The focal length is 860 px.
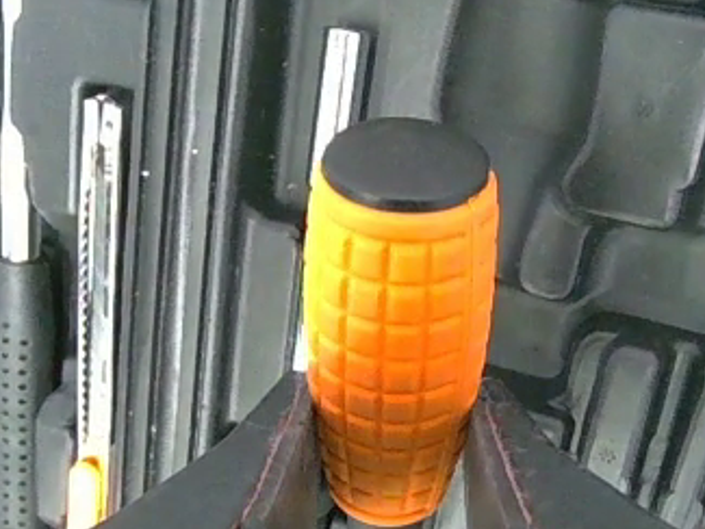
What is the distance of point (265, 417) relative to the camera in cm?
11.9

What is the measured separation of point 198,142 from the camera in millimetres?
184

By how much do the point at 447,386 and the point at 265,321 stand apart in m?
0.081

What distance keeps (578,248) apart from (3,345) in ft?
0.499

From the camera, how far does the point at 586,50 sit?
0.537ft

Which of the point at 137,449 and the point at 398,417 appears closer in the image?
the point at 398,417

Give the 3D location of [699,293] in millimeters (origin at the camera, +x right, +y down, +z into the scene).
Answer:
(72, 6, 172)

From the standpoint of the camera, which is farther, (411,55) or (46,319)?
(46,319)

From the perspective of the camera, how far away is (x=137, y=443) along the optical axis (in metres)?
0.216

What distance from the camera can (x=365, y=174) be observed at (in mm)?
110

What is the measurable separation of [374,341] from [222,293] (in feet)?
0.283

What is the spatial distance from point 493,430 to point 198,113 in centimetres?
10.3

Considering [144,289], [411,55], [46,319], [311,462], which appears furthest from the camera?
[46,319]

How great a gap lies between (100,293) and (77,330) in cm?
2.3

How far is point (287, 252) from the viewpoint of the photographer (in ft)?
0.621

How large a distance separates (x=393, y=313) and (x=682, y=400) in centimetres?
8.2

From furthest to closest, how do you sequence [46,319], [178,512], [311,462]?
[46,319] → [311,462] → [178,512]

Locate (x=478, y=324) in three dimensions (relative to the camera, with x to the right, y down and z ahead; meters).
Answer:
(0.018, 0.008, 0.119)

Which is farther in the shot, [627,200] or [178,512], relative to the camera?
[627,200]

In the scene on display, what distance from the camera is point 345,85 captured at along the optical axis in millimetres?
179

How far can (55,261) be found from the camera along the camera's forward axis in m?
0.237

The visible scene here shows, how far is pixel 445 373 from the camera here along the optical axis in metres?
0.120

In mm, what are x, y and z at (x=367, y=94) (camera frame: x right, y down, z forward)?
(3, -36, 182)
